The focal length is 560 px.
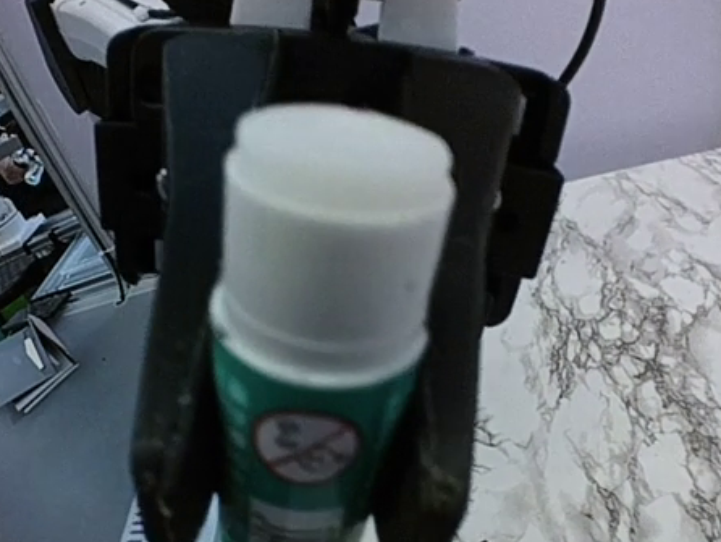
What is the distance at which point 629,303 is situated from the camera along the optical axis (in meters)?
0.527

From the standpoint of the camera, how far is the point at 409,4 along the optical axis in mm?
114

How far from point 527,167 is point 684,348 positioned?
1.447 feet

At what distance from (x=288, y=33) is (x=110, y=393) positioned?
673 mm

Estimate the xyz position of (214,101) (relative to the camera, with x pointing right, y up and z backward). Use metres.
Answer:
(-0.021, 0.025, -0.076)

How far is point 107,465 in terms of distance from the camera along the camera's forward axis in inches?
21.88

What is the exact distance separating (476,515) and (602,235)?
1.248 feet

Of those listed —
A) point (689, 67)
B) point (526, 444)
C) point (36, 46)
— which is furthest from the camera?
point (689, 67)

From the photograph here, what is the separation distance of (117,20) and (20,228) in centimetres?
123.6

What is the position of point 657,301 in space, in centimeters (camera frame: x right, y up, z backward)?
(30.3, -2.6, -51.6)

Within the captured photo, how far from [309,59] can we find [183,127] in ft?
0.114

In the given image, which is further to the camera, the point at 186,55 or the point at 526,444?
the point at 526,444

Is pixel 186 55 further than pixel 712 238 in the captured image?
No

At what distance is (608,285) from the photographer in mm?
556

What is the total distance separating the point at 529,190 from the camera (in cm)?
12.0

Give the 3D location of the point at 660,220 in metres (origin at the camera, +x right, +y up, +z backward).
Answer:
(0.366, 0.065, -0.615)

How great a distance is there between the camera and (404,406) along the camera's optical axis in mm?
50

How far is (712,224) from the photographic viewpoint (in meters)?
0.581

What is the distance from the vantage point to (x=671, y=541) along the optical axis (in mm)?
327

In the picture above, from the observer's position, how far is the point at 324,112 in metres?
0.046

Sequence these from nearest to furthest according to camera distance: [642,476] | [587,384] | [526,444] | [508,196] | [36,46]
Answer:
1. [508,196]
2. [642,476]
3. [526,444]
4. [587,384]
5. [36,46]

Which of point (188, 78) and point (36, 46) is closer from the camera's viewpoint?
point (188, 78)

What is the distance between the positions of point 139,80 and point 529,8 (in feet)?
2.258
